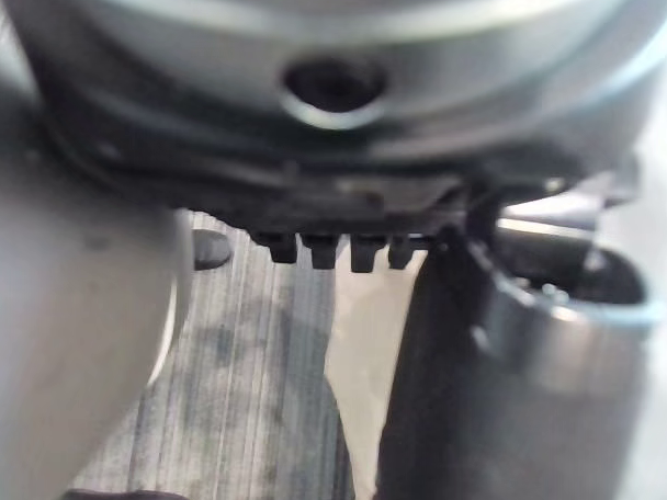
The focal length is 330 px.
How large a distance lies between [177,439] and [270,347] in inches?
8.27

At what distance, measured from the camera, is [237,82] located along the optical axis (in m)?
0.05

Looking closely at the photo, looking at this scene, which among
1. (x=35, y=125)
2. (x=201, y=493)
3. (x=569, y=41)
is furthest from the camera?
(x=201, y=493)

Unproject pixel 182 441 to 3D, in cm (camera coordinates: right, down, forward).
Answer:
(-25.6, 32.6, 54.7)

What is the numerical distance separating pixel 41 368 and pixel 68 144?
58 millimetres

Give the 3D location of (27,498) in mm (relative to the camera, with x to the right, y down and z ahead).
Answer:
(-95, 77, 97)

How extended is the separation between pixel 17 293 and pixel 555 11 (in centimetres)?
11.0

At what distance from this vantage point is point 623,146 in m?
0.05

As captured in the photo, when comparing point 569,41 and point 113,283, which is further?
point 113,283

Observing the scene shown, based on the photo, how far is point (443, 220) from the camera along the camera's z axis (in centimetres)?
6.4

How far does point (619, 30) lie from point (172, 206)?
80 mm

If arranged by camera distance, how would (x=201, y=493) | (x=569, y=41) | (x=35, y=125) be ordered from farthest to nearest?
(x=201, y=493), (x=35, y=125), (x=569, y=41)

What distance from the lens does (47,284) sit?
0.259ft

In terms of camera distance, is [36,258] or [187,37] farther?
[36,258]

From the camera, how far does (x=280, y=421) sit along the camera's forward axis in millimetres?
600

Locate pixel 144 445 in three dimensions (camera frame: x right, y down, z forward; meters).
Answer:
(-0.308, 0.320, 0.527)

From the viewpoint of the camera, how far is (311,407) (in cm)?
61.3

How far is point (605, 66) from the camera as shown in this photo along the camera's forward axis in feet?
0.14

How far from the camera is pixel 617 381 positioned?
45 millimetres

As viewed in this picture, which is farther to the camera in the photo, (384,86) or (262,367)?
(262,367)

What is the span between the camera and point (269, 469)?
588mm
